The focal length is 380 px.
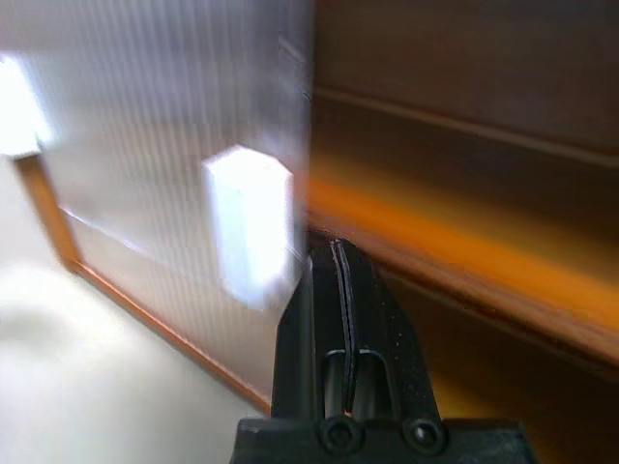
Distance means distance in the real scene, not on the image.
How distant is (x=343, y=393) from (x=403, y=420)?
0.015 metres

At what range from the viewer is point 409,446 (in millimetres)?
60

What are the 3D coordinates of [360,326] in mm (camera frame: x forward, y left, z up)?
(74, -11, -18)

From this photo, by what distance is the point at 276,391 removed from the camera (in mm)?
67

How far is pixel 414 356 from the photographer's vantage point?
70mm

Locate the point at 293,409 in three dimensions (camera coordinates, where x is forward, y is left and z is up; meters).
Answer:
(0.064, 0.002, -0.030)

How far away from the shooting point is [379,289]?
0.271ft

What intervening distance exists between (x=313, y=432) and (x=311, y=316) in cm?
2.3

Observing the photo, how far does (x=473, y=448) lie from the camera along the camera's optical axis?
0.060m

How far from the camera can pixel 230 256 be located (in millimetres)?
159

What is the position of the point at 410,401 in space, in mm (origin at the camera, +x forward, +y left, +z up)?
(63, -18, -28)

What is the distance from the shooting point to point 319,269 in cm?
8.8

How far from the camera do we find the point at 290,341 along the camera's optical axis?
0.074 m

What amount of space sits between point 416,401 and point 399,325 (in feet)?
0.051

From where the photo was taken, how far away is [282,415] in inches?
2.51

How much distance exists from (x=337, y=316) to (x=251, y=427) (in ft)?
0.085
